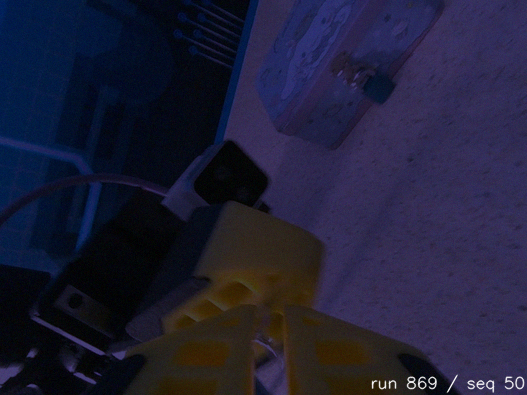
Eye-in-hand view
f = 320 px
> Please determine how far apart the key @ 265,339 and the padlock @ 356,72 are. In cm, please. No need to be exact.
Just about 26 centimetres.
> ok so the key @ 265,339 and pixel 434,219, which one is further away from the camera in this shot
That's pixel 434,219.
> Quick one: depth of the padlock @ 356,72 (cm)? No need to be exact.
30 centimetres, roughly.
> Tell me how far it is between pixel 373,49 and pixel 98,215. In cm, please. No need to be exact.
Somewhere around 59 centimetres.
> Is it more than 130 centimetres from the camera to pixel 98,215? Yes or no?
no
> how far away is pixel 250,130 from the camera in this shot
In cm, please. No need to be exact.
Depth: 57 centimetres.
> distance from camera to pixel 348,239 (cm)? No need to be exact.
That's 32 centimetres.
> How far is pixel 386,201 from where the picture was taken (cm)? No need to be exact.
Close to 29 centimetres.
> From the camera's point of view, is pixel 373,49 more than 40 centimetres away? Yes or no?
no
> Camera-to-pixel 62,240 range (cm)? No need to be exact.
Estimated at 62 centimetres.
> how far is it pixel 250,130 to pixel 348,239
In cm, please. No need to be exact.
Close to 32 centimetres.
